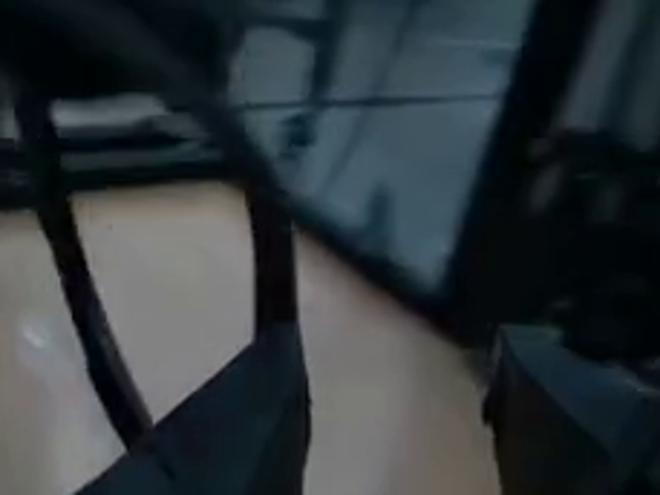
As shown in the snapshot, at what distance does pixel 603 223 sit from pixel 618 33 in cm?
9.4

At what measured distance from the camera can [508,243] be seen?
1.565ft

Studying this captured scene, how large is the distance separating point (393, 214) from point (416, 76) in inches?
135.92

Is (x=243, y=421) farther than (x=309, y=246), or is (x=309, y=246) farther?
(x=309, y=246)

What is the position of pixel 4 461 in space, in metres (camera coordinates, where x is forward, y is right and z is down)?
(0.405, -0.141, 0.093)

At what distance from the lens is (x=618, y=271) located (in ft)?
1.690

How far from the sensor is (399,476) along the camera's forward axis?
0.462 metres

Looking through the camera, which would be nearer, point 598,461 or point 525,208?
point 598,461

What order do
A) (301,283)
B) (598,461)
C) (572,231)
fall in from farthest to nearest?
(301,283), (572,231), (598,461)

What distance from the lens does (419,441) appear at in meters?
0.493

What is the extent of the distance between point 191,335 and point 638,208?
0.818ft

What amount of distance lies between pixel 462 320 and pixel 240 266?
14.9cm

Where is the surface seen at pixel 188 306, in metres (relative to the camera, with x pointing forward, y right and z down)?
(0.557, -0.084, 0.035)

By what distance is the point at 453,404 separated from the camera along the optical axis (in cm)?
53.2

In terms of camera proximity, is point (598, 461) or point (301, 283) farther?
point (301, 283)

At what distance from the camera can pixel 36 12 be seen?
10.9 cm

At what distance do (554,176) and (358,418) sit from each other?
0.162 m

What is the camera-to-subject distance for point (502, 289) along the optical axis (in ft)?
1.595

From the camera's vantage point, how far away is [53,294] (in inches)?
21.06

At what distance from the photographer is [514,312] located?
490mm

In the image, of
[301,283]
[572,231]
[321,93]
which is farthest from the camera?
[321,93]

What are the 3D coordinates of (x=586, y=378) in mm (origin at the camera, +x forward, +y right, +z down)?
(92, 25, 13)
